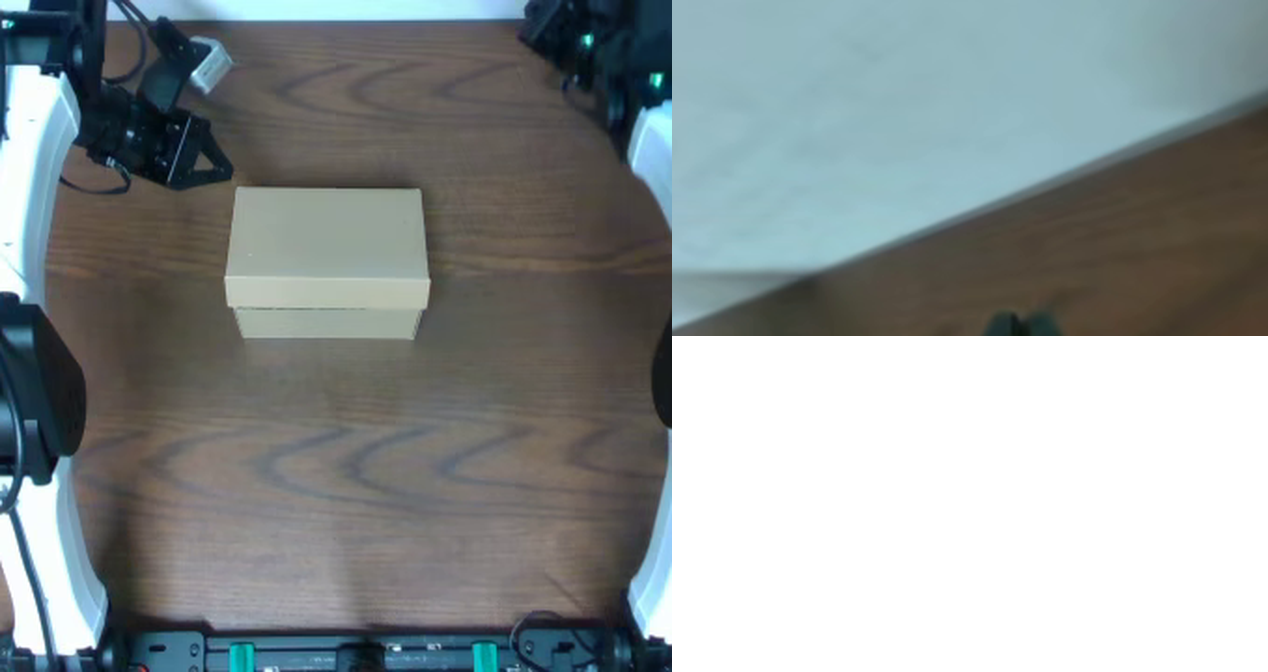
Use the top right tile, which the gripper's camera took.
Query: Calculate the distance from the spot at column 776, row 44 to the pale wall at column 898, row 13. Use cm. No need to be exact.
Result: about 5 cm
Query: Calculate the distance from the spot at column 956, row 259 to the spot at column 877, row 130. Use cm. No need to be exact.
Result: about 11 cm
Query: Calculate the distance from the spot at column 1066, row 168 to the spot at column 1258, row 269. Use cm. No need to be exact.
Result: about 12 cm
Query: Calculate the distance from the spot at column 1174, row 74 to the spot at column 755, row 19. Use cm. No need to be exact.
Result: about 18 cm
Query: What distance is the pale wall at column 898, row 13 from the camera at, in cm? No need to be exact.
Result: about 21 cm
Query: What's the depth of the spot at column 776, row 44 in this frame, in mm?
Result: about 231 mm
